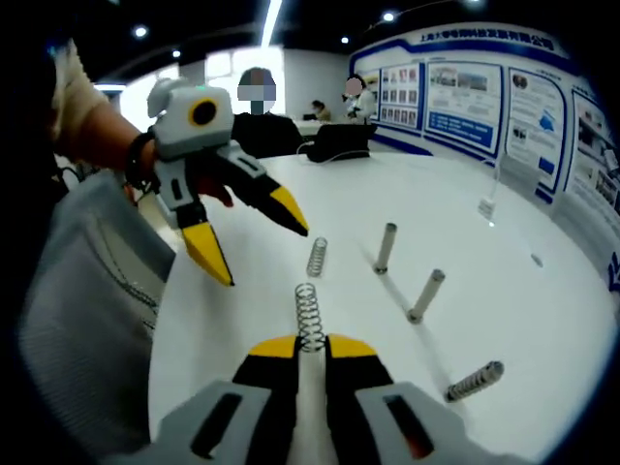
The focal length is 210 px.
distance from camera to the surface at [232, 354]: 13.8 cm
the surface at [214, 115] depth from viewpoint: 14.1 cm
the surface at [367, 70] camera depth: 293.2 cm
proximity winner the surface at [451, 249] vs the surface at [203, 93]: the surface at [203, 93]
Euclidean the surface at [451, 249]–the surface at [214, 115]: 33.1 cm
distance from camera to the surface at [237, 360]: 13.4 cm
